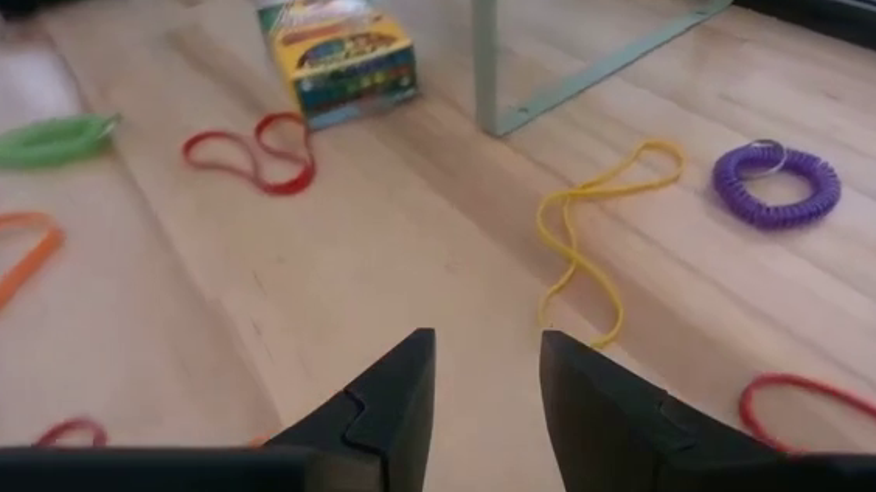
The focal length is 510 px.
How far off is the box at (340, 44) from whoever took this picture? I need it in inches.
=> 11.4 in
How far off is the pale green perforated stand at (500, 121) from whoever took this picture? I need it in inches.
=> 10.7 in
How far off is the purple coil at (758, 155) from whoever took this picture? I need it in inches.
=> 9.2 in
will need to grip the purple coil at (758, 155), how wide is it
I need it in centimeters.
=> 5.2 cm
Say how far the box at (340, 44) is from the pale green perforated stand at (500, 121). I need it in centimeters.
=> 10.4 cm
